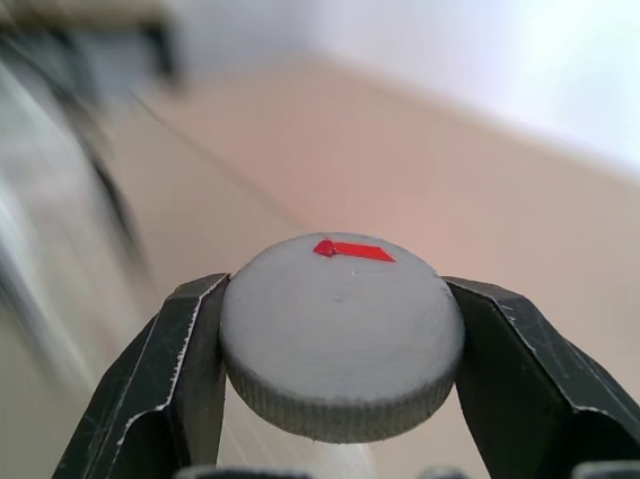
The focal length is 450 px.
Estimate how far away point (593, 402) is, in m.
0.059
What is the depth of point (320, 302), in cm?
8.8
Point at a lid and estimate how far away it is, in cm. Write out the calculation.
Pixel: (341, 333)
Edge pixels: (221, 338), (463, 338)
Size in pixels = 463 - 221 = 242 px
Physical size ≈ 4.4 cm
Distance from the camera = focal length * physical size / size in pixels = 450 * 4.4 / 242 = 8.2 cm
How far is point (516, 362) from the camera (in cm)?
6.7
